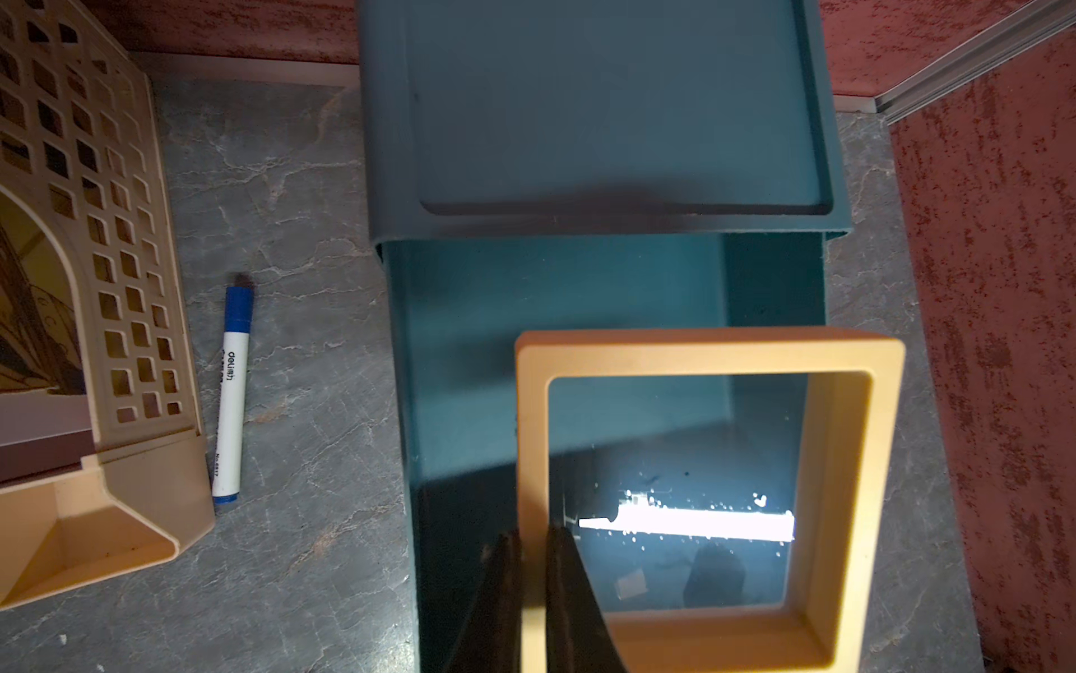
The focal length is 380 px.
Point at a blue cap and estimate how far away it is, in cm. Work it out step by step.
Location: (241, 295)
Edges: (237, 332), (240, 287)
Size in pixels = √((240 - 237)² + (332 - 287)²) = 45 px
True size ≈ 3.1 cm
Distance = focal length × true size / size in pixels = 380 × 3.1 / 45 = 26.2 cm
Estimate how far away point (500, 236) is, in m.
0.11
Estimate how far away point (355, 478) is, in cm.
30.1
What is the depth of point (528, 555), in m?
0.09
